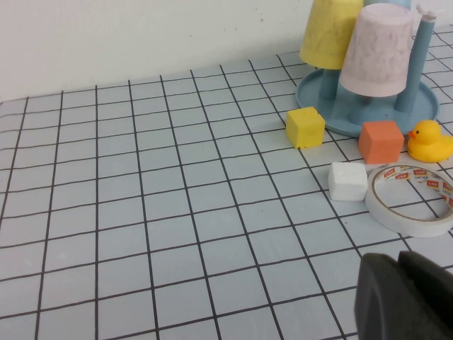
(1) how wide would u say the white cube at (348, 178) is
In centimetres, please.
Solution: 3.9 cm
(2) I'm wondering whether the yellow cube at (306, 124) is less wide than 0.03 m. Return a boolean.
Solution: false
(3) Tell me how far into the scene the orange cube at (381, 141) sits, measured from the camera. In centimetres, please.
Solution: 47.5 cm
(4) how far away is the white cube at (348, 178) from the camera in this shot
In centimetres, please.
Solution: 43.9 cm
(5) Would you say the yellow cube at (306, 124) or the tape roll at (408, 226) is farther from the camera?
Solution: the yellow cube
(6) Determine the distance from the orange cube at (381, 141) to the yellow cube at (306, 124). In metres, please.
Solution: 0.084 m
